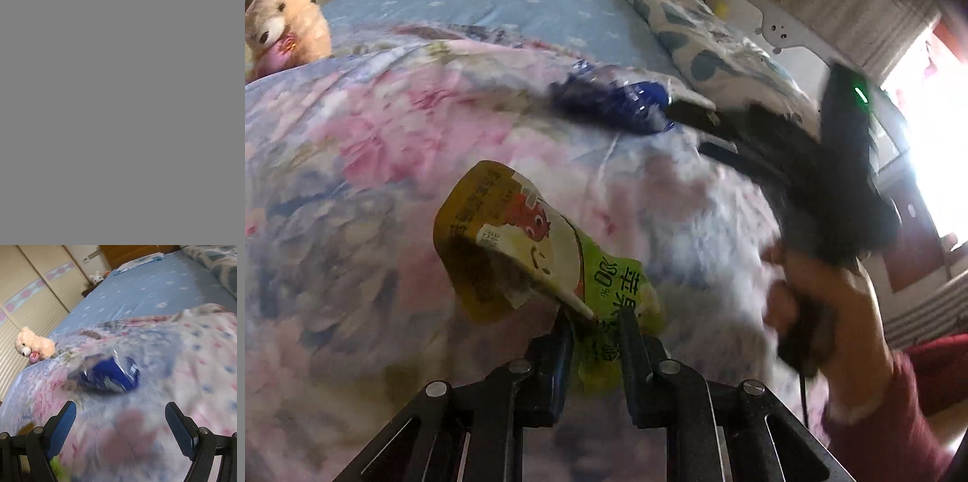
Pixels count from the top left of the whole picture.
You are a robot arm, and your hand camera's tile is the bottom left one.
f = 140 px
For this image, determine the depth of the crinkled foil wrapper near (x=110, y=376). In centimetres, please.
15.3

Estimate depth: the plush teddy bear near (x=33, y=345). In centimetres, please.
47.7

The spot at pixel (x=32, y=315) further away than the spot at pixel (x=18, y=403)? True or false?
true

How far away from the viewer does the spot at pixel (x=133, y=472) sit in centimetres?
10.0

